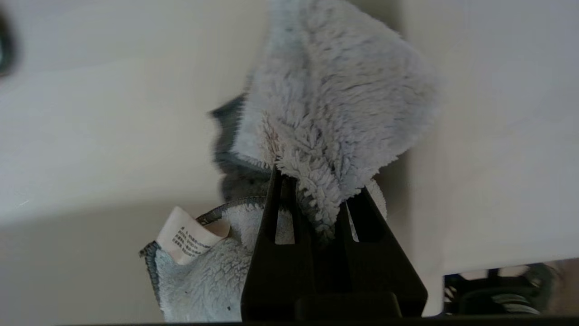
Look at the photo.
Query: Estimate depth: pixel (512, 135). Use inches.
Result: 7.0
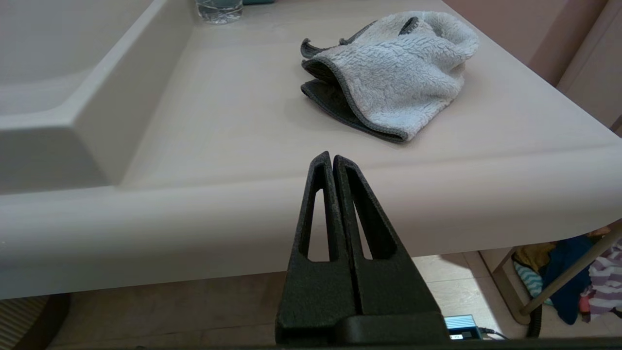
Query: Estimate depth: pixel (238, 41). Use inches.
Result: 15.6
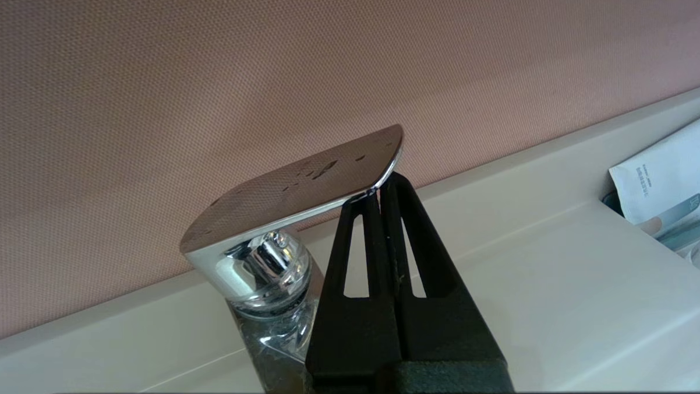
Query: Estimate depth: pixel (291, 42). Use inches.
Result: 8.2
